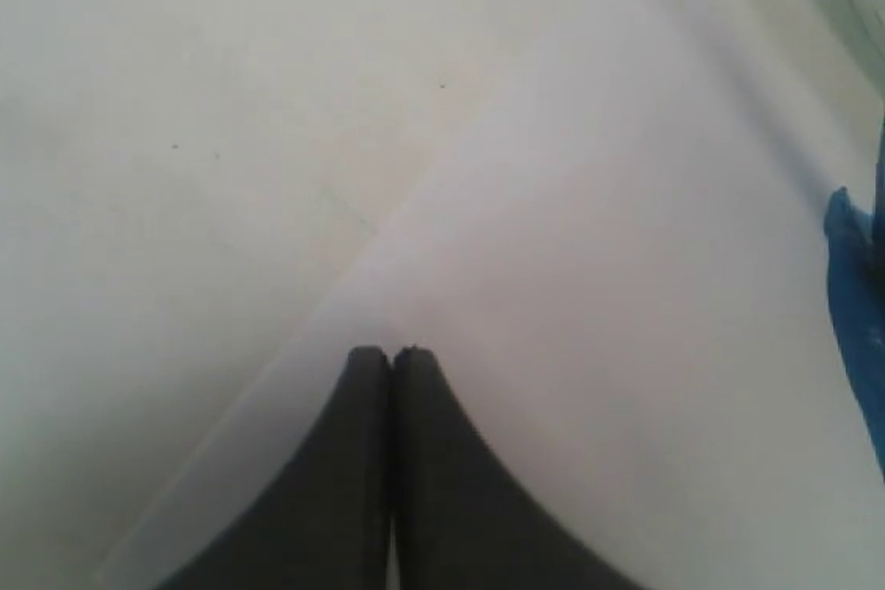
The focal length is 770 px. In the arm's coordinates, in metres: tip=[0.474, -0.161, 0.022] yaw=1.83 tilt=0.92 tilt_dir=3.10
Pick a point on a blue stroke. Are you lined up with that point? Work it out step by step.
Blue stroke: at (855, 272)
Spot straight below the gripper: (388, 410)
Gap right in the picture ≈ 0.117 m
Gap up in the picture ≈ 0.043 m
Picture right, in the arm's axes = (cos(yaw), sin(yaw)) = (cos(1.83), sin(1.83)) = (-0.256, 0.967)
Picture up, in the arm's axes = (-sin(yaw), cos(yaw)) = (-0.967, -0.256)
Move = gap right · picture right + gap up · picture up = 0.117 · (-0.256, 0.967) + 0.043 · (-0.967, -0.256) = (-0.072, 0.102) m
New position = tip + move = (0.474, -0.161) + (-0.072, 0.102) = (0.402, -0.059) m
Distance to move = √((-0.072)² + 0.102²) = 0.125 m
Lined up (within 0.02 m)? 0.125 ≥ 0.02, so no
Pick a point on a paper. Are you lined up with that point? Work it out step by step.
Paper: at (636, 331)
Spot straight below the gripper: (388, 410)
Gap right in the picture ≈ 0.051 m
Gap up in the picture ≈ 0.020 m
Picture right, in the arm's axes = (cos(yaw), sin(yaw)) = (cos(1.83), sin(1.83)) = (-0.256, 0.967)
Picture up, in the arm's axes = (-sin(yaw), cos(yaw)) = (-0.967, -0.256)
Move = gap right · picture right + gap up · picture up = 0.051 · (-0.256, 0.967) + 0.020 · (-0.967, -0.256) = (-0.032, 0.044) m
New position = tip + move = (0.474, -0.161) + (-0.032, 0.044) = (0.442, -0.117) m
Distance to move = √((-0.032)² + 0.044²) = 0.054 m
Lined up (within 0.02 m)? 0.054 ≥ 0.02, so no
